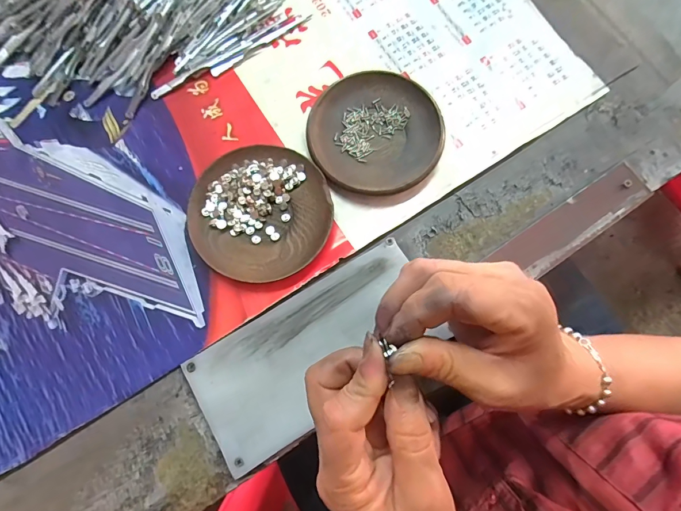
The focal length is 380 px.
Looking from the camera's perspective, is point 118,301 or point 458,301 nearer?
point 458,301

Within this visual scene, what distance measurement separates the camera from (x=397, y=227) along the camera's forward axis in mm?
317

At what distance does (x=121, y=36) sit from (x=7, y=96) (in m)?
0.121

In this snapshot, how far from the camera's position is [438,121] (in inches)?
12.79

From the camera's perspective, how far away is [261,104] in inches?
13.74

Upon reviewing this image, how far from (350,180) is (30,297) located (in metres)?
0.282

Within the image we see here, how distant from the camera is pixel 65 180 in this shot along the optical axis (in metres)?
0.334

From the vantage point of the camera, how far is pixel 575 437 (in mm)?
243

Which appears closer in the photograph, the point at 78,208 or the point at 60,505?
the point at 60,505

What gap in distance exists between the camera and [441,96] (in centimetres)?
34.8

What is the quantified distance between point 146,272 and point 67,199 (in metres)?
0.100

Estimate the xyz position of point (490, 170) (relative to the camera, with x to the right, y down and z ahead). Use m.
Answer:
(0.132, -0.075, 0.332)

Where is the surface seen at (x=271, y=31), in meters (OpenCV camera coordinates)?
(-0.066, -0.213, 0.360)

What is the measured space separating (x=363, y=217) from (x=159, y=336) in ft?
0.631

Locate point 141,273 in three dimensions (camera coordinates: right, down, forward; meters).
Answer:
(-0.166, 0.015, 0.315)

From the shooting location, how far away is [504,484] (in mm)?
269

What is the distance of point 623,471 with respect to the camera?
21.4 cm

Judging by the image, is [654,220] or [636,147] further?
[654,220]

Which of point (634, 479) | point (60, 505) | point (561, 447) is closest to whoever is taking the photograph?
point (634, 479)

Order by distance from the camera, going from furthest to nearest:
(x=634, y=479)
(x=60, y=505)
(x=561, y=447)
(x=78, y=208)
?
(x=78, y=208), (x=60, y=505), (x=561, y=447), (x=634, y=479)

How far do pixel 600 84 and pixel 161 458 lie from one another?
48.8 centimetres

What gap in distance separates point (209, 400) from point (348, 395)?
0.161 metres

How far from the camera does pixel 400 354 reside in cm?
17.3
